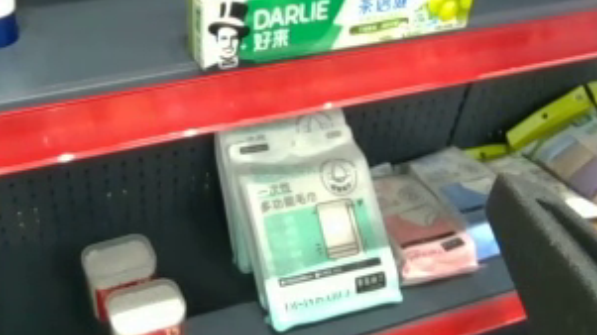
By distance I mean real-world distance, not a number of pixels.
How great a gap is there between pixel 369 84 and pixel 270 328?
16.17 inches

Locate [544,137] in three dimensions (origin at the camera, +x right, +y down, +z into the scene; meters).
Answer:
(0.385, -0.045, 1.121)

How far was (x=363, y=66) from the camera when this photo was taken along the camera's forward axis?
1.702 ft

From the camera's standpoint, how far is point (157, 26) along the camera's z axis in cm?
50.9

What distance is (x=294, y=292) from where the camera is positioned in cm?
80.7

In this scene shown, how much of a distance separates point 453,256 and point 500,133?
33.0cm

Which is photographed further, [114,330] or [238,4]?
[114,330]

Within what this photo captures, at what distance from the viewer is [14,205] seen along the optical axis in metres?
0.77

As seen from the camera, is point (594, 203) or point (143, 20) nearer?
point (143, 20)

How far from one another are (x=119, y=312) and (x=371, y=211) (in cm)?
34.8

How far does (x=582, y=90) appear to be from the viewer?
1138 mm

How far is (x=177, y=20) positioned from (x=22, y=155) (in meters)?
0.17

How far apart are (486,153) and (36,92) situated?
2.735 ft

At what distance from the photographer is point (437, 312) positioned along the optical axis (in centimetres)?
86.3

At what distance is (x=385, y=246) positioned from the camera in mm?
859

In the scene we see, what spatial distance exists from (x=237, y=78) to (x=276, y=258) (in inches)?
14.81

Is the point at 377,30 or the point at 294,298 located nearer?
the point at 377,30

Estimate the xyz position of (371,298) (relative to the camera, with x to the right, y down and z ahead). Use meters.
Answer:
(0.089, 0.166, 0.837)

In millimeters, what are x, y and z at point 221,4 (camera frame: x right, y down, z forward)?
(-54, -109, 445)

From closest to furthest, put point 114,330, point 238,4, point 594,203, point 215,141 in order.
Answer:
point 238,4 → point 114,330 → point 215,141 → point 594,203

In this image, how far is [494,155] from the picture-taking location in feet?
3.65

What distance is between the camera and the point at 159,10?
1.745ft

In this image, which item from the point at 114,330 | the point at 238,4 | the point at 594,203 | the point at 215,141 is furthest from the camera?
the point at 594,203
